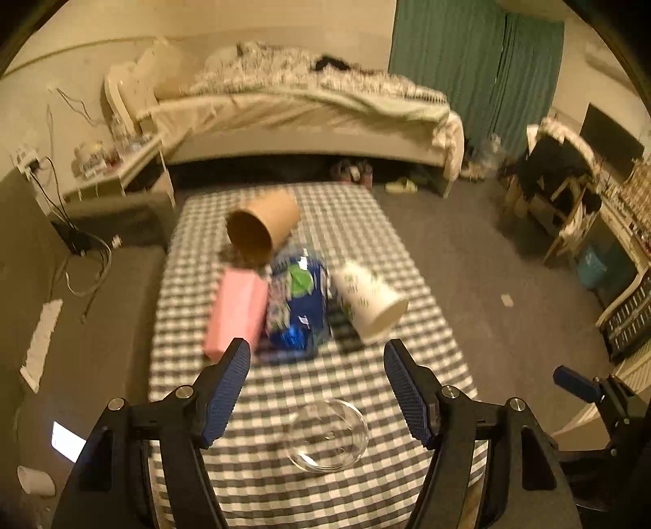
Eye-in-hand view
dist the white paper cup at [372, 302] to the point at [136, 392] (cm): 56.8
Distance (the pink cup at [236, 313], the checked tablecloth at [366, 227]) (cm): 28.4
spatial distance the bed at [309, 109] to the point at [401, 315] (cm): 121.9
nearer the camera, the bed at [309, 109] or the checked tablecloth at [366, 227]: checked tablecloth
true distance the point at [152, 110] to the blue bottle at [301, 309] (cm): 147.2
